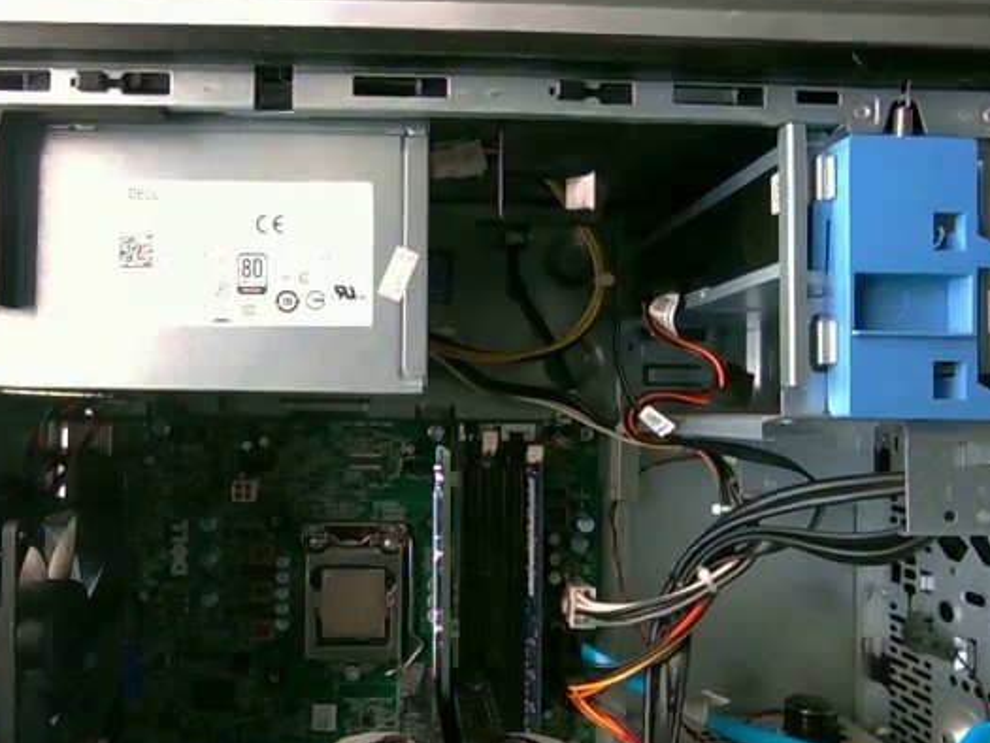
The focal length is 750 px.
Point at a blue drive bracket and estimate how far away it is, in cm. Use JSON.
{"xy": [900, 249], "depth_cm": 21.1}
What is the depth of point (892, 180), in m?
0.211
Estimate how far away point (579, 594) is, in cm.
33.7
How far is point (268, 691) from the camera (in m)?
0.357
